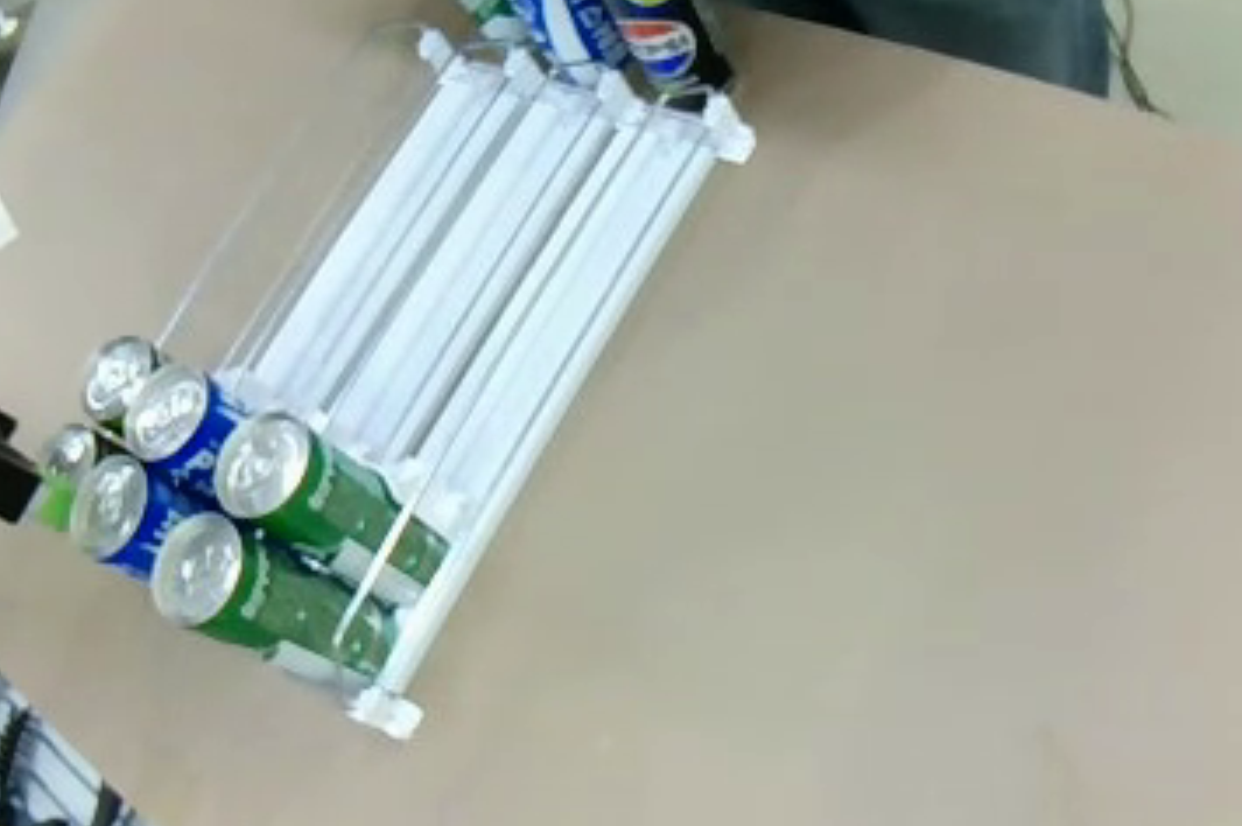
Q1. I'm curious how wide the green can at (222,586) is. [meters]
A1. 0.045 m, roughly.

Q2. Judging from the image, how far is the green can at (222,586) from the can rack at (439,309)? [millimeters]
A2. It comes to 248 mm.

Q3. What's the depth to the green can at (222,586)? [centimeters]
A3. Somewhere near 52.6 cm.

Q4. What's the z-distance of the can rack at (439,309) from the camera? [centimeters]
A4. 72.0 cm from the camera.

